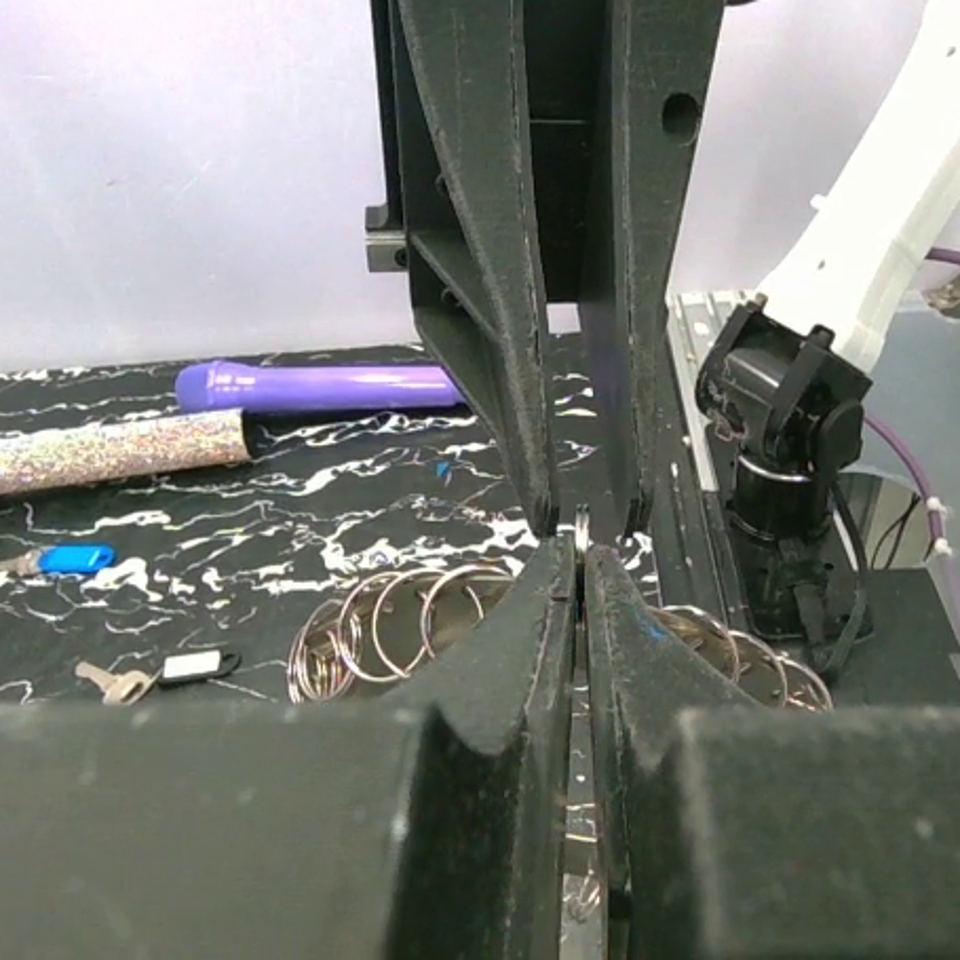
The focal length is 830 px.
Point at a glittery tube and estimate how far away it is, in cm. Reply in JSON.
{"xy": [53, 458], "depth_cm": 58.1}
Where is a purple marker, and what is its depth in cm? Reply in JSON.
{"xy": [209, 385], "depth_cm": 62.5}
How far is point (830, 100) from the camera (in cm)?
65.4
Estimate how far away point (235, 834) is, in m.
0.030
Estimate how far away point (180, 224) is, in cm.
68.5
